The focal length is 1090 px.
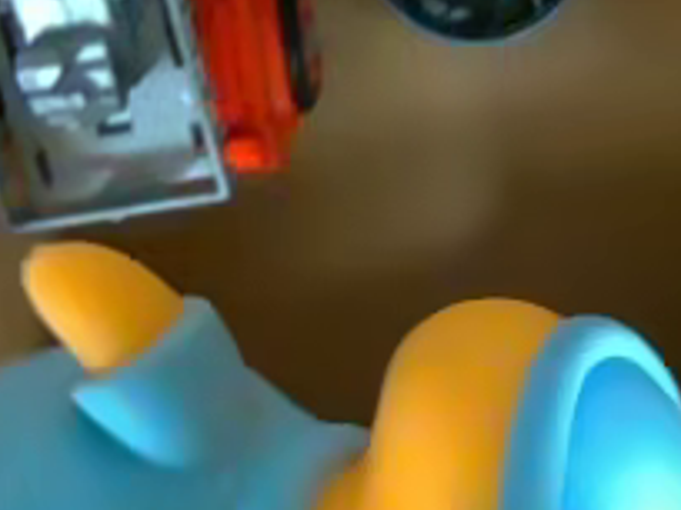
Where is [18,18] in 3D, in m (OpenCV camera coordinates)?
(-0.051, -0.039, 0.189)

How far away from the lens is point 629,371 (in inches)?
4.07

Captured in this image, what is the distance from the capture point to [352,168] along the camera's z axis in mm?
269

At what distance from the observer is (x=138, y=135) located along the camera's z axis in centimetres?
19.4

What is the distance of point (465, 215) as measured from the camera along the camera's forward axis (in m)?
0.268

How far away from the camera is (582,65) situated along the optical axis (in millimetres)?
260

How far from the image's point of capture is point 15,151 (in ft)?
0.642

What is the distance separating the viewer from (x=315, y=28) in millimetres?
260

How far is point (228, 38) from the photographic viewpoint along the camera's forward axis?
211 millimetres

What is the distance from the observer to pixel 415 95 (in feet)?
0.868
